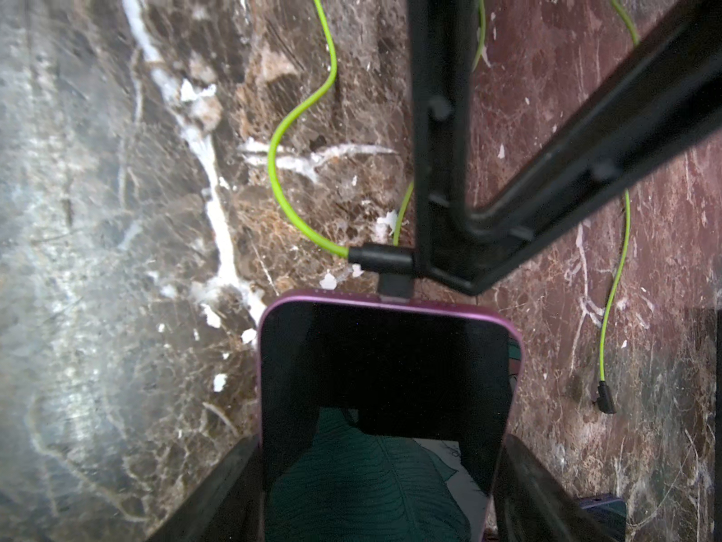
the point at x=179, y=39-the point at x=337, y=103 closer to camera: The point at x=179, y=39.
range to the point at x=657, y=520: 25.3 cm.
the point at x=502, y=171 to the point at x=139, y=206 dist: 18.3 cm.
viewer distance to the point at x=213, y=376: 12.1 cm.
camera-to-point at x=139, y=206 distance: 11.3 cm.
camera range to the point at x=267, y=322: 8.4 cm.
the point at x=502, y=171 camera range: 18.3 cm.
